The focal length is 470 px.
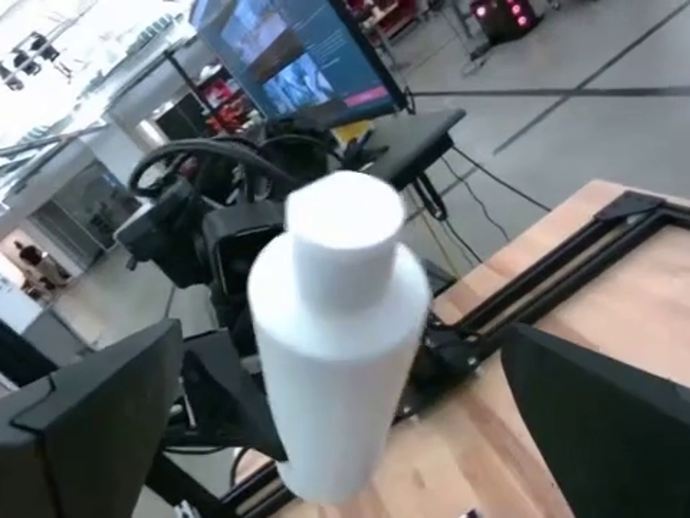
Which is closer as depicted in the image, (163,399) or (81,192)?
(163,399)

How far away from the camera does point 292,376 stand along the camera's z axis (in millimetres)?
125

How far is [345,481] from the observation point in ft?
0.593

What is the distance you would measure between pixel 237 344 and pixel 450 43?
589.5cm

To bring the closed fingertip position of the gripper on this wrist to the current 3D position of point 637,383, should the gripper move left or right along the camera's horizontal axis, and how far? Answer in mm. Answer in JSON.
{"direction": "right", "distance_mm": 46}

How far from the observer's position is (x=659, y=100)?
2470 mm

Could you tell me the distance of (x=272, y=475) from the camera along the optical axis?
68.4 cm

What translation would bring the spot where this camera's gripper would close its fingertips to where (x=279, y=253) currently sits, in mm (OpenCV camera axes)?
(-18, -20, 16)

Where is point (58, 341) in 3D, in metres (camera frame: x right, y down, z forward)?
(-1.953, 0.564, 2.992)

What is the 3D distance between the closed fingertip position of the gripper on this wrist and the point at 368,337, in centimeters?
0.6

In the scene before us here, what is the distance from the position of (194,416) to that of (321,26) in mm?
723

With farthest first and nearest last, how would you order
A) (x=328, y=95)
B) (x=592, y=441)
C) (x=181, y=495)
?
(x=328, y=95) → (x=181, y=495) → (x=592, y=441)

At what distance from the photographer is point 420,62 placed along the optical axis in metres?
5.684

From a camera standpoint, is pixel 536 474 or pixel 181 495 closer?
pixel 536 474

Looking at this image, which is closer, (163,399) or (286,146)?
(163,399)

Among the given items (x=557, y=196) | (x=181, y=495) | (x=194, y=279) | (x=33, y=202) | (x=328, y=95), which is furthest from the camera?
(x=33, y=202)

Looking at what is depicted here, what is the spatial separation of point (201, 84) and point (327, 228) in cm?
492.5

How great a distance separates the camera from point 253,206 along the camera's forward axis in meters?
0.272

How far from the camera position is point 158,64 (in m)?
4.379

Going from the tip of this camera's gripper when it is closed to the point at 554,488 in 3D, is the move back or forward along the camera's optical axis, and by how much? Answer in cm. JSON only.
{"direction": "forward", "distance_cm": 36.3}

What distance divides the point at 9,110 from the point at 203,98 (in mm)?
1693

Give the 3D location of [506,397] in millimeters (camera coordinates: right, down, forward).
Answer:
(193, 168, 581)

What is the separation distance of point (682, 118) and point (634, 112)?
0.939ft

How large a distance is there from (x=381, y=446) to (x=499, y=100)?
3.903 meters

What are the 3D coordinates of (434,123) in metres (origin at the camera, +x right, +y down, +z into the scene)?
(0.194, -0.297, 1.044)

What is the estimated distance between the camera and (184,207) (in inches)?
11.97

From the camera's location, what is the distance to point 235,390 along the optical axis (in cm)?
21.7
